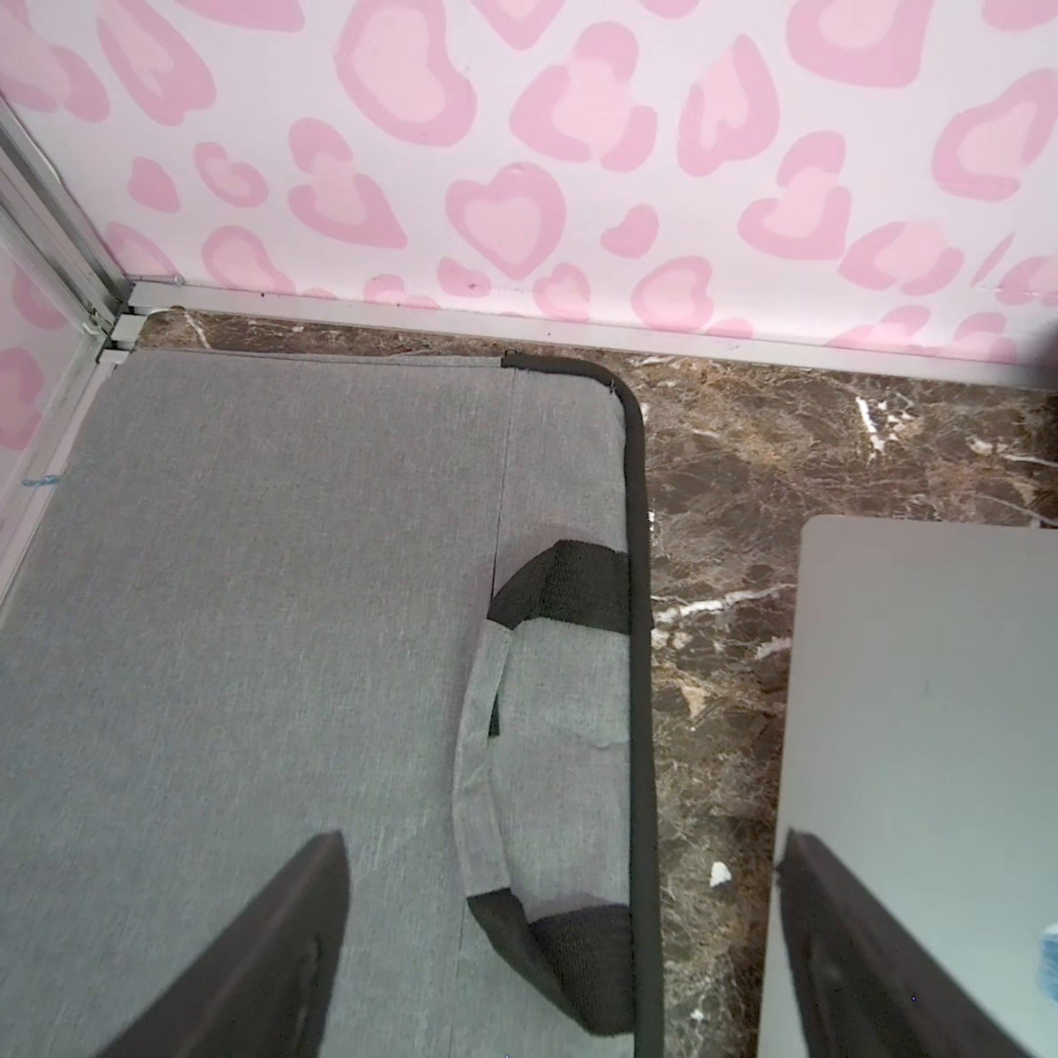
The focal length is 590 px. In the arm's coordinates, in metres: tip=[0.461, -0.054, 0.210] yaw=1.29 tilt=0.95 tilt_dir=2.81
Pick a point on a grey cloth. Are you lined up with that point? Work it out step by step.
Grey cloth: pixel (213, 699)
Spot straight below the gripper: (535, 861)
Error right in the image ≈ -0.144 m
Error up in the image ≈ 0.060 m
Image right, in the arm's axes = (cos(yaw), sin(yaw)) = (cos(1.29), sin(1.29)) = (0.277, 0.961)
Image up, in the arm's axes = (-sin(yaw), cos(yaw)) = (-0.961, 0.277)
Move = error right × image right + error up × image up = -0.144 × (0.277, 0.961) + 0.060 × (-0.961, 0.277) = (-0.098, -0.122) m
Goal = tip + move = (0.461, -0.054) + (-0.098, -0.122) = (0.363, -0.176) m
Distance to move = √((-0.098)² + (-0.122)²) = 0.156 m
Lined up (within 0.02 m)? 0.156 ≥ 0.02, so no
